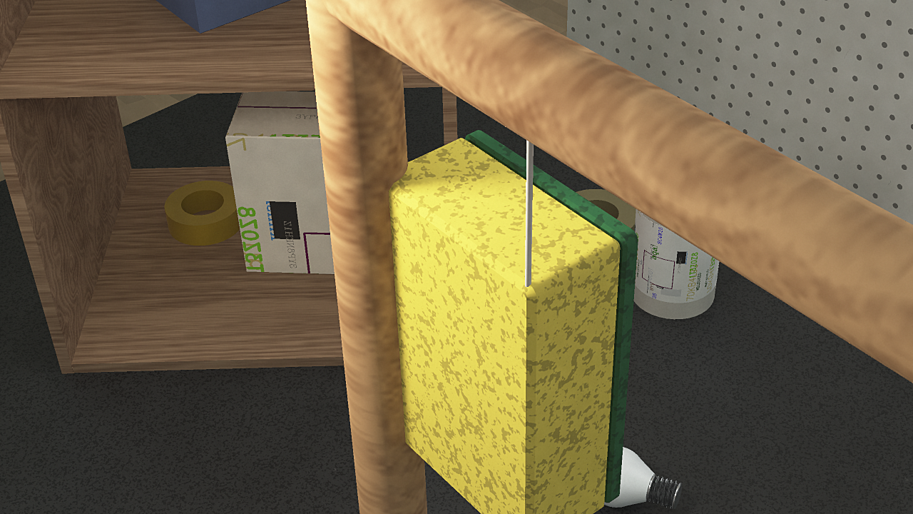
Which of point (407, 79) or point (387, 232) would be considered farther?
point (407, 79)

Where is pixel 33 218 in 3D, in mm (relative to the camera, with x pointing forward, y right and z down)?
(816, -261, -24)

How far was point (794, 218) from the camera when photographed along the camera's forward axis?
25.2 cm

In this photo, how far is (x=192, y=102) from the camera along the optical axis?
115.5 cm

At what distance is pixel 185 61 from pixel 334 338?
227 millimetres

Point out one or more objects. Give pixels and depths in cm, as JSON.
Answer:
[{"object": "box", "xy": [280, 183], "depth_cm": 90.5}]

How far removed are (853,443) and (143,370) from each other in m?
0.466

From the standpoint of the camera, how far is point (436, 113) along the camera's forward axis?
3.717ft

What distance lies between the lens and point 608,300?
1.231ft

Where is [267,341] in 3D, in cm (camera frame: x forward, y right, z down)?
(89.9, -12.9, 5.8)

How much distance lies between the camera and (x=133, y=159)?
108.8 cm

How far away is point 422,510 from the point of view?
19.22 inches

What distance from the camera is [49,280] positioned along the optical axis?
0.844 meters

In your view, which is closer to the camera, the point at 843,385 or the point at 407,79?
the point at 407,79

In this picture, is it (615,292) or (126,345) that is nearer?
(615,292)

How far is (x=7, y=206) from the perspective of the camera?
3.416 feet

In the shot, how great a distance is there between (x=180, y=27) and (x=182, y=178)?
10.55 inches

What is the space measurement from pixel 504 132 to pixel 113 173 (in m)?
0.321
